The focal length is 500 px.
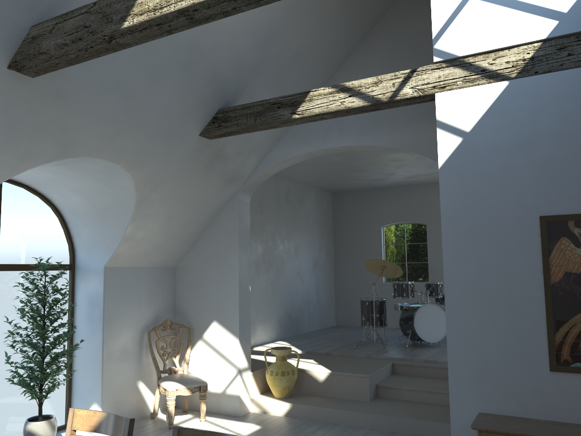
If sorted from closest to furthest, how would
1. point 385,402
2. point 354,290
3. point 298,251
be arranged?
point 385,402 → point 298,251 → point 354,290

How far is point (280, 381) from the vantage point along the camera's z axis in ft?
20.1

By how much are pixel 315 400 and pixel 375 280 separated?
491cm

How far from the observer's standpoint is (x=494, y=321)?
3.57m

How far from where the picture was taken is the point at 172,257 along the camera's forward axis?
6482 millimetres

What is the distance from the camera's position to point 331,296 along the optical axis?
431 inches

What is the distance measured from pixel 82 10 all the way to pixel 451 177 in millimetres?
2743

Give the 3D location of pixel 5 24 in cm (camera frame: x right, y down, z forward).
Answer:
(-177, -120, 313)

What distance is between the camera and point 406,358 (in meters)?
6.90

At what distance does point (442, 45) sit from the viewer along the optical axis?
3916mm

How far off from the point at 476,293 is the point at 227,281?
11.1 ft

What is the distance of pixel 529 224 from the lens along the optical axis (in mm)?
3516

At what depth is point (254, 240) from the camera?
8.41 meters

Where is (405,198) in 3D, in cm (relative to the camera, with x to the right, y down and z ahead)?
(242, -41, 1053)

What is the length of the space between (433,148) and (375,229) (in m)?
5.72

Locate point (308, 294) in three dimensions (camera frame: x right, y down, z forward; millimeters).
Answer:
(356, 1530, 10011)

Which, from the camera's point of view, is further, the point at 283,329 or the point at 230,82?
the point at 283,329

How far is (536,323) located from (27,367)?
465 cm

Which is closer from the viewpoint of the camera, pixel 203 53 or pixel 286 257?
pixel 203 53

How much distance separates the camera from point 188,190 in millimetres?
5632

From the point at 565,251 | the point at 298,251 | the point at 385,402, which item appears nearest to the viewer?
the point at 565,251

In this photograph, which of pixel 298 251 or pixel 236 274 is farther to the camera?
pixel 298 251

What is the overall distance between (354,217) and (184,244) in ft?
17.7
